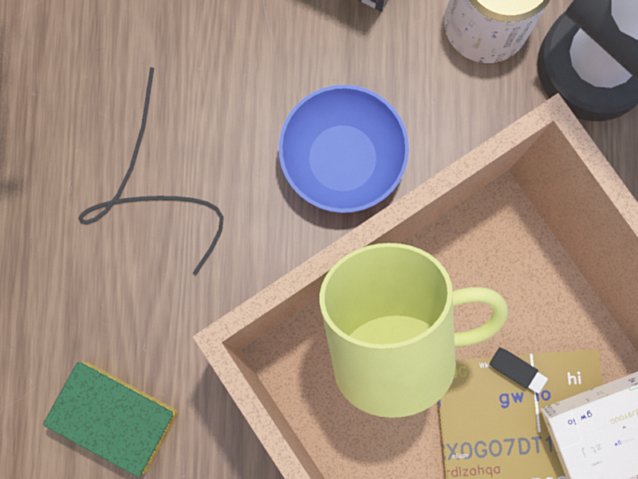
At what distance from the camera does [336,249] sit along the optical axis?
0.682 meters

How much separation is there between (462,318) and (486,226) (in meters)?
0.080

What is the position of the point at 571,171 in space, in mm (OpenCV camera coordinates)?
(180, -49, 722)

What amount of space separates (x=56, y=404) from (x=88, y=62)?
293 millimetres

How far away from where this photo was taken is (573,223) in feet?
2.585

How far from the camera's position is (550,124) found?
704 millimetres

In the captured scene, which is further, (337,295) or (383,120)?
(383,120)

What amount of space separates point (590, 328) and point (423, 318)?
18.9 cm

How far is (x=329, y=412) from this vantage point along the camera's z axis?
32.73 inches

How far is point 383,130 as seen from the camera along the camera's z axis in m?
0.851

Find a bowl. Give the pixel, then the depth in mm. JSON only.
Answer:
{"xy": [344, 148], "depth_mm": 861}

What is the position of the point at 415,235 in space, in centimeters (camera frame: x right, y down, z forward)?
(8.2, -0.3, 85.2)

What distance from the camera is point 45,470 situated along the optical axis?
2.716 feet

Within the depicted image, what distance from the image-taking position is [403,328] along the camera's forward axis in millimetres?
729

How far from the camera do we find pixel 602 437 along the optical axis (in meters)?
0.773

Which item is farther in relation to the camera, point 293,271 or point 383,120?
point 383,120

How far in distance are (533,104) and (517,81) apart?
0.080 ft
